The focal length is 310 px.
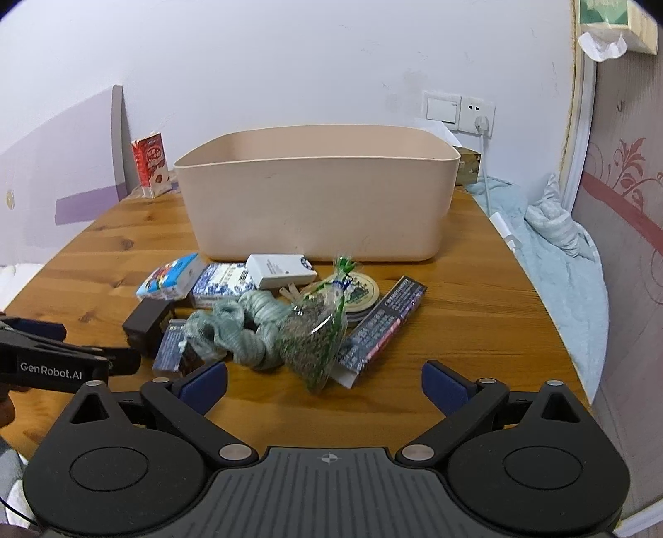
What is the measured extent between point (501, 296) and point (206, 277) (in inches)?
11.50

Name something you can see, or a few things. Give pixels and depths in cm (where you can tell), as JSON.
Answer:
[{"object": "light blue cloth", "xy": [551, 253], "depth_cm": 47.1}, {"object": "long dark box", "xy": [383, 319], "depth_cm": 23.0}, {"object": "blue cartoon carton", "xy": [170, 277], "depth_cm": 25.4}, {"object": "blue-white box", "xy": [221, 286], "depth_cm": 26.9}, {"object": "beige plastic bin", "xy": [315, 203], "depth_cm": 27.1}, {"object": "green sock", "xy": [244, 327]}]

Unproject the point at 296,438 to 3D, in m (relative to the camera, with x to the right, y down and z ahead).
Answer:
(-0.021, 0.093, 0.178)

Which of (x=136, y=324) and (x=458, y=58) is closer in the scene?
(x=136, y=324)

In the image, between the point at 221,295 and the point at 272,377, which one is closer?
the point at 272,377

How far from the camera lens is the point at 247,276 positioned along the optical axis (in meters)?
0.277

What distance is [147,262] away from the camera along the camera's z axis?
1.148ft

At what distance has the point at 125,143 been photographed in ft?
2.229

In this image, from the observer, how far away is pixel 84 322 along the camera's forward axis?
0.263 meters

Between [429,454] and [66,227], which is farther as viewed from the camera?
[66,227]

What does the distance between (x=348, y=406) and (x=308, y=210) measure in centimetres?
17.4

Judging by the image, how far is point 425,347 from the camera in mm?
234

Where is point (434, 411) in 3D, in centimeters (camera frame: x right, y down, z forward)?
(7.1, 8.1, 18.9)

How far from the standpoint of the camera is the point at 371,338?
216mm

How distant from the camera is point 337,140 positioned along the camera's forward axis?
16.20 inches

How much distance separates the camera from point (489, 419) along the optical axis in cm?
7.1

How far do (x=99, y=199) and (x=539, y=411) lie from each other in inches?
39.57

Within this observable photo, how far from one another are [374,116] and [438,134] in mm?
159
